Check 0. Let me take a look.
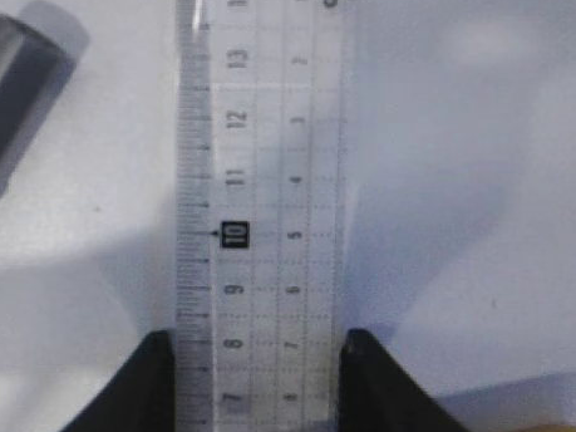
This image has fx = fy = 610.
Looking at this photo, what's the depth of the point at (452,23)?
Approximately 0.110 m

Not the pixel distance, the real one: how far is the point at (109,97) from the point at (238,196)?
Approximately 0.028 m

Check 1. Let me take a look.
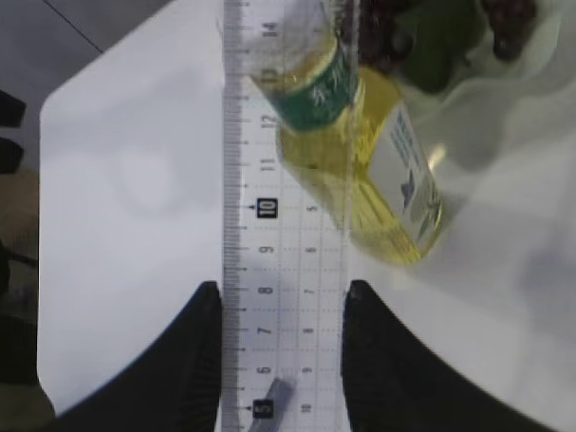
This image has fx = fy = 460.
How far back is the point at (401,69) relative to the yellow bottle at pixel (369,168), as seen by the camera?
Approximately 0.120 m

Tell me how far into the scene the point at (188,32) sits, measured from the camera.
Approximately 0.584 m

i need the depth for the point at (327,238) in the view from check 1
Approximately 0.108 m

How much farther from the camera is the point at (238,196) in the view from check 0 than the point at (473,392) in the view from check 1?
0.038 m

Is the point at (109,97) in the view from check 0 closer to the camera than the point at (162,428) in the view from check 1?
Nope

